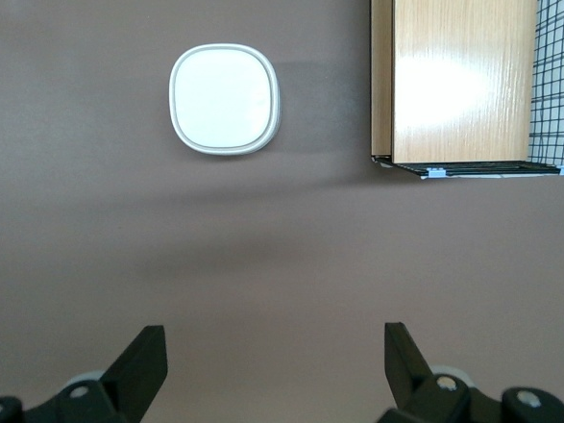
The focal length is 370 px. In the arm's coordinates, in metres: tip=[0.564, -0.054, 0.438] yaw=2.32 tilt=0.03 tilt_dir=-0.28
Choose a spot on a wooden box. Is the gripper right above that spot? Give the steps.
Wooden box: pixel (467, 62)
Going straight down, the gripper lands at: (305, 185)
Offset right in the image ≈ 0.187 m
Offset up in the image ≈ 0.155 m
Image right, in the arm's axes = (cos(yaw), sin(yaw)) = (cos(2.32), sin(2.32)) = (-0.681, 0.732)
Image up, in the arm's axes = (-sin(yaw), cos(yaw)) = (-0.732, -0.681)
Move = offset right × image right + offset up × image up = 0.187 × (-0.681, 0.732) + 0.155 × (-0.732, -0.681) = (-0.241, 0.031) m
New position = tip + move = (0.564, -0.054) + (-0.241, 0.031) = (0.323, -0.023) m
Distance to move = √((-0.241)² + 0.031²) = 0.243 m
Lined up (within 0.02 m)? 0.243 ≥ 0.02, so no
